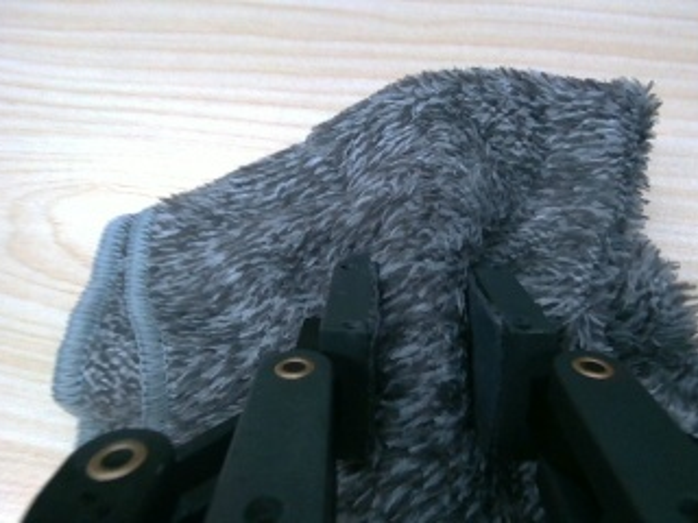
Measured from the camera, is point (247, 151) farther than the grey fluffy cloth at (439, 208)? yes
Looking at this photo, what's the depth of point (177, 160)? 16.2 centimeters
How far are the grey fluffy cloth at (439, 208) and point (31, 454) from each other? 12.1 centimeters
